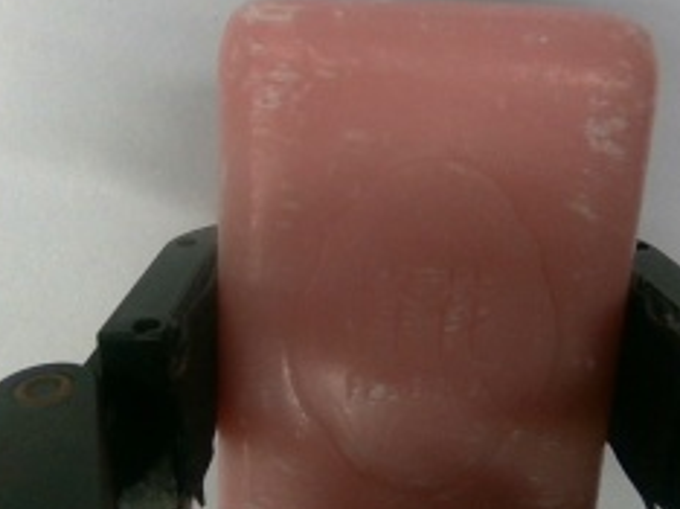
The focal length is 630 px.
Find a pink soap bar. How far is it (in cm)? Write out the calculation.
Position in the image: (428, 289)
Endpoints: (219, 283), (623, 299)
Size in the image = √((623 − 219)² + (299 − 283)²) = 404 px
Real size ≈ 4.9 cm
Depth = focal length × real size / size in the image = 630 × 4.9 / 404 = 7.6 cm
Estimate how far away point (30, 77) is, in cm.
11.6
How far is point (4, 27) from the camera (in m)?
0.114
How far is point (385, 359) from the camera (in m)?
0.075
